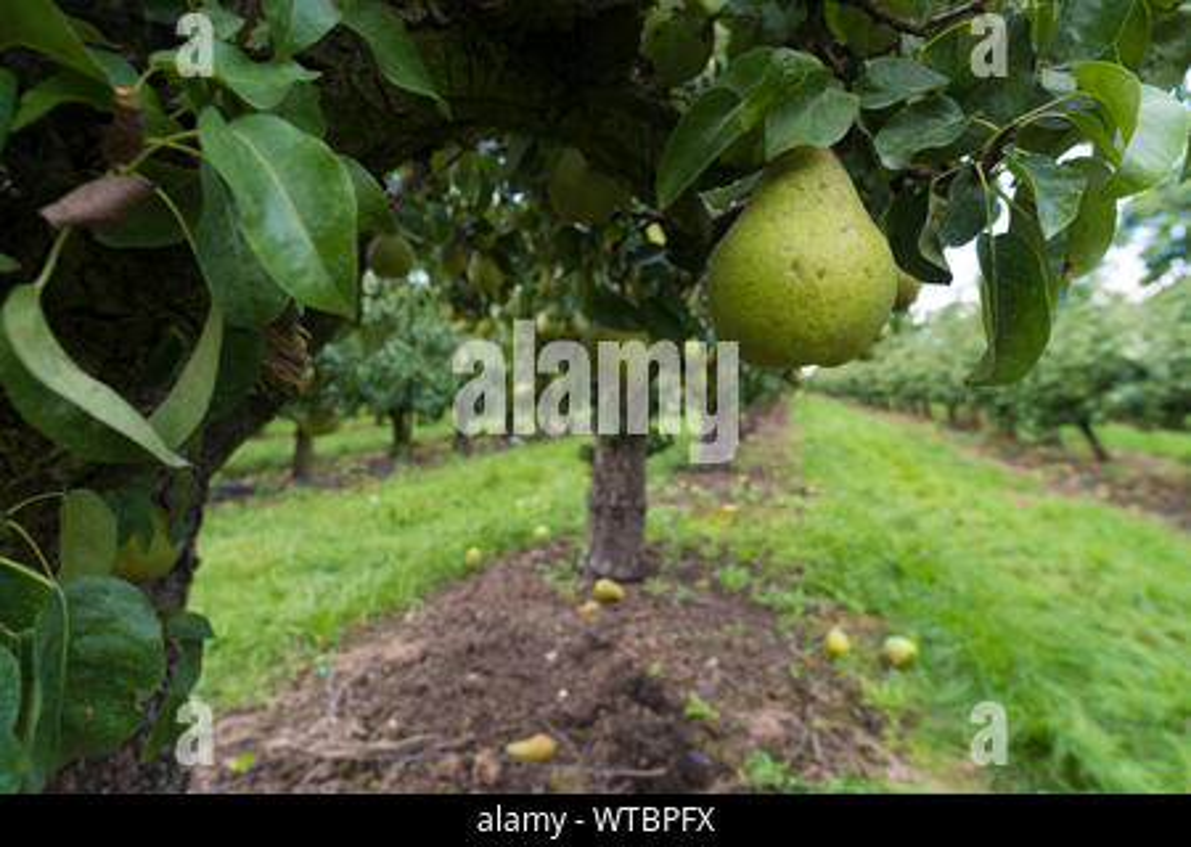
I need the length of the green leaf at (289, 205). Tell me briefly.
I'd put the green leaf at (289, 205) at 0.078 metres.
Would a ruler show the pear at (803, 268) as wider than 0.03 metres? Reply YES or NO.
YES
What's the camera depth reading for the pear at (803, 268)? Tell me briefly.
About 0.331 metres from the camera.
